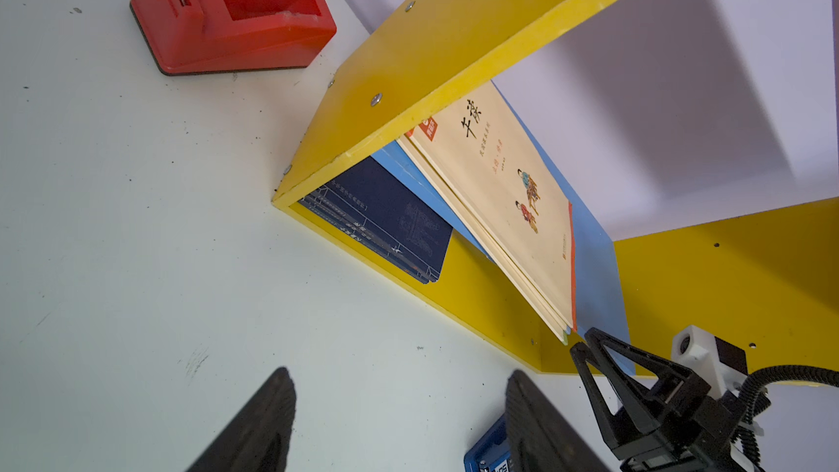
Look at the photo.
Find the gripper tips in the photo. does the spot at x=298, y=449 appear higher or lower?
The spot at x=298, y=449 is lower in the photo.
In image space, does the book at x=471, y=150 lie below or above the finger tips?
In the picture, the book at x=471, y=150 is above the finger tips.
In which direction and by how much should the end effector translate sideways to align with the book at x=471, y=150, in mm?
It's 64 mm right.
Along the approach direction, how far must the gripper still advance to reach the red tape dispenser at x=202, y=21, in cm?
21.7 cm ahead.
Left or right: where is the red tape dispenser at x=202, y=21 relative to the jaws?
That's left.
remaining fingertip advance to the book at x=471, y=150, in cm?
Roughly 21.6 cm ahead of the tips.
